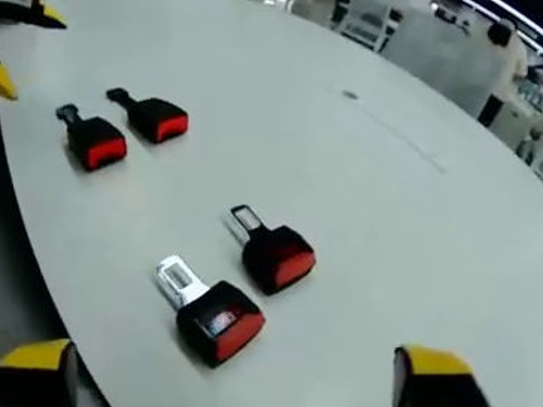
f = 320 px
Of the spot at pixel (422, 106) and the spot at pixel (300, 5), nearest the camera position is the spot at pixel (422, 106).
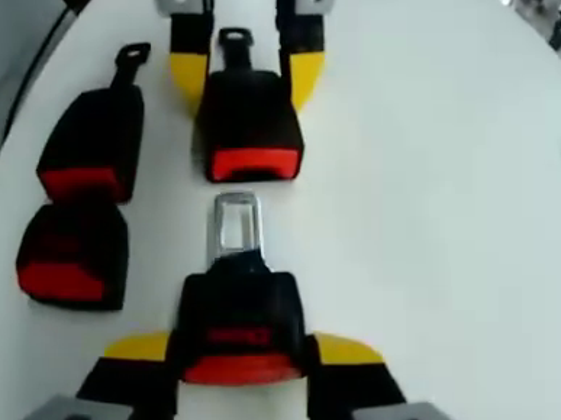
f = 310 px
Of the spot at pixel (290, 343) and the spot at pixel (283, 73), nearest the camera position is the spot at pixel (290, 343).
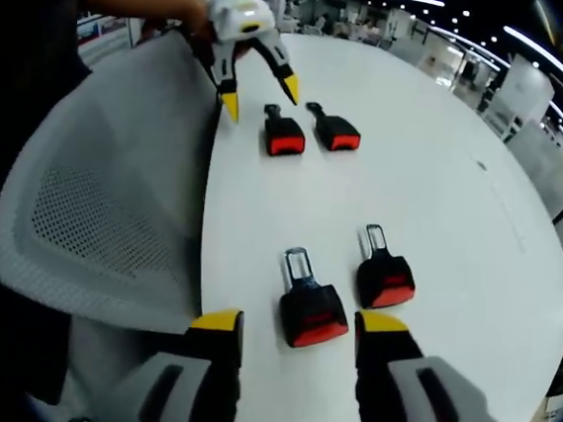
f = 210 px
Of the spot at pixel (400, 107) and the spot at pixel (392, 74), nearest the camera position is the spot at pixel (400, 107).
